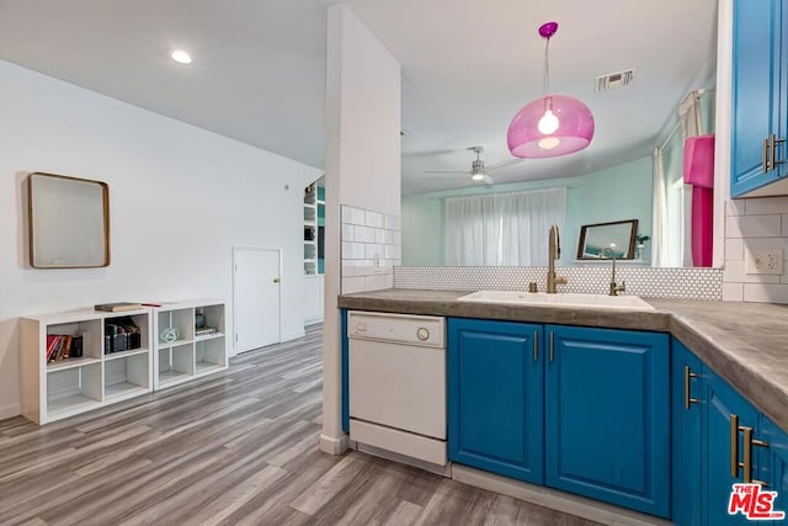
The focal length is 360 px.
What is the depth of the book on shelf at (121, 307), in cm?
288.4
